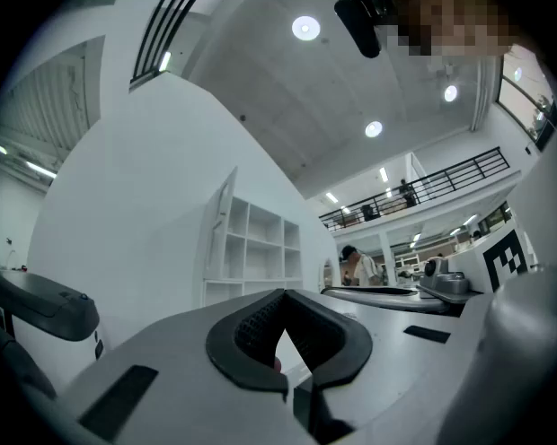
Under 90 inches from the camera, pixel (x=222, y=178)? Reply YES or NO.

YES

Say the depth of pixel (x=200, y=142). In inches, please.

around 38.3 inches

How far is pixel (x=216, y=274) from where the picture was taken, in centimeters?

around 50.7 centimeters

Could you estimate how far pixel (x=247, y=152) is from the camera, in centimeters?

around 135.4 centimeters

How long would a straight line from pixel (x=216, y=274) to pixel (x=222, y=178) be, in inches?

around 32.4 inches

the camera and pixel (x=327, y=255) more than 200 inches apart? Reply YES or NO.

NO

